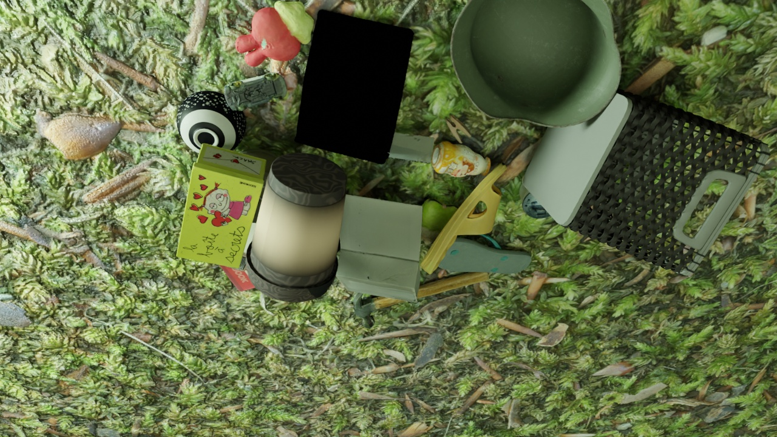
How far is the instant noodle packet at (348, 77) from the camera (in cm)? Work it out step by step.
Edge pixels: (369, 20), (339, 154)
Physical size across the view: about 23.0 cm
Apparent size = sqrt((369 - 339)^2 + (154 - 20)^2) = 137 px
Focal length: about 560 px
Depth = focal length * physical size / apparent size = 560 * 23.0 / 137 = 94.0 cm
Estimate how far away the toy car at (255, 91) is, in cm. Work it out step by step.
Edge pixels: (225, 99), (285, 81)
Physical size across the view: about 10.8 cm
Apparent size = sqrt((285 - 225)^2 + (99 - 81)^2) = 63 px
Depth = focal length * physical size / apparent size = 560 * 10.8 / 63 = 96.0 cm
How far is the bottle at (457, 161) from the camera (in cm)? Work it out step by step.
Edge pixels: (432, 155), (490, 166)
Physical size across the view: about 11.5 cm
Apparent size = sqrt((490 - 432)^2 + (166 - 155)^2) = 59 px
Depth = focal length * physical size / apparent size = 560 * 11.5 / 59 = 109.2 cm
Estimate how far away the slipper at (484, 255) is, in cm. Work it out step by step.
Edge pixels: (445, 254), (531, 257)
Physical size across the view: about 19.1 cm
Apparent size = sqrt((531 - 445)^2 + (257 - 254)^2) = 86 px
Depth = focal length * physical size / apparent size = 560 * 19.1 / 86 = 124.4 cm
